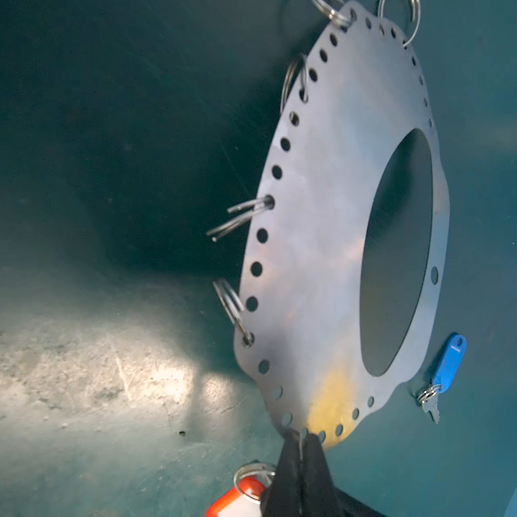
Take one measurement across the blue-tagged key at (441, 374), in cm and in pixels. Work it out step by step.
Physical size ≈ 6.9 cm
Edges: (427, 412), (456, 334)
Apparent size = √((456 - 427)² + (412 - 334)²) = 83 px
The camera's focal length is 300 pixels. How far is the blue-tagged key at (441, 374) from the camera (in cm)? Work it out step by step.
Depth = focal length · physical size / apparent size = 300 · 6.9 / 83 = 24.9 cm
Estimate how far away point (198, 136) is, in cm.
10.9
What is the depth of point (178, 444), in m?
0.14
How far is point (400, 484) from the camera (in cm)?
27.9
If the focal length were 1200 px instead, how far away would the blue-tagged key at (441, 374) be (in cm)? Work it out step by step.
Depth = focal length · physical size / apparent size = 1200 · 6.9 / 83 = 99.8 cm
